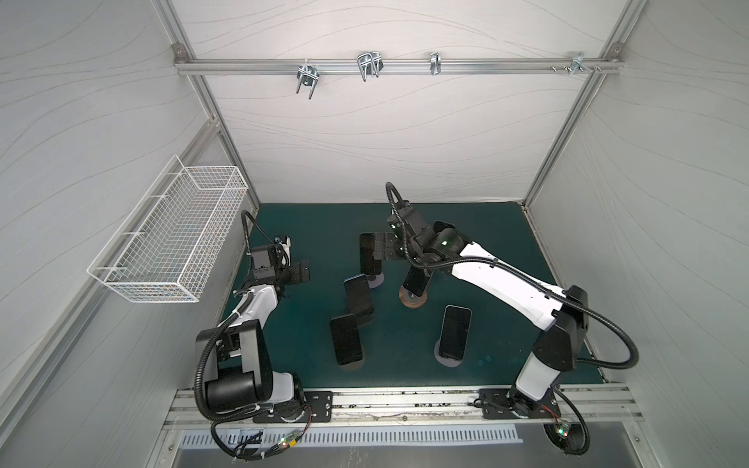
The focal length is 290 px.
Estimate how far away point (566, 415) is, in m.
0.750
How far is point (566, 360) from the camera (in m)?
0.457
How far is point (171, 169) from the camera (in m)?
0.770
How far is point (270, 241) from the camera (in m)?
0.805
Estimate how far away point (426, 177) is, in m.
1.186
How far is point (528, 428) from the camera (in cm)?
72.6
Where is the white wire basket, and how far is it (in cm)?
(171, 243), 70.4 cm
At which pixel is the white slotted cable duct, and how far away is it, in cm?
(250, 441), 71.8 cm
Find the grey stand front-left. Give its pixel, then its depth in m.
(352, 367), 0.807 m
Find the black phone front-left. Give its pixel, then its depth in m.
(347, 341), 0.776 m
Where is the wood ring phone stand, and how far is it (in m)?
(409, 300), 0.950 m
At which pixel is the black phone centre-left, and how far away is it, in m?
(357, 292), 0.822 m
